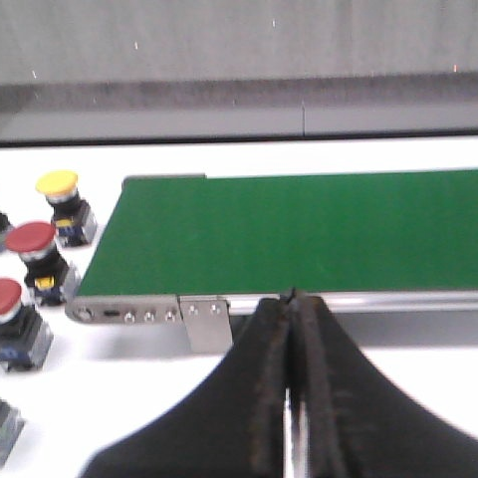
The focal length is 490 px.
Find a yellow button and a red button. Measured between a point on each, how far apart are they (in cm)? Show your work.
Yellow button: at (57, 183), depth ~ 45.2 cm
Red button: at (33, 236), depth ~ 39.5 cm
Difference across the image ~ 4.7 cm
Depth difference = 45.2 - 39.5 = 5.7 cm
Distance = sqrt(difference across the image**2 + depth difference**2) = sqrt(4.7**2 + 5.7**2) = 7.4 cm
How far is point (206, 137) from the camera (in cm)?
63.3
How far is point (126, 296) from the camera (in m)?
0.348
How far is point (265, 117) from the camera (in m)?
0.607
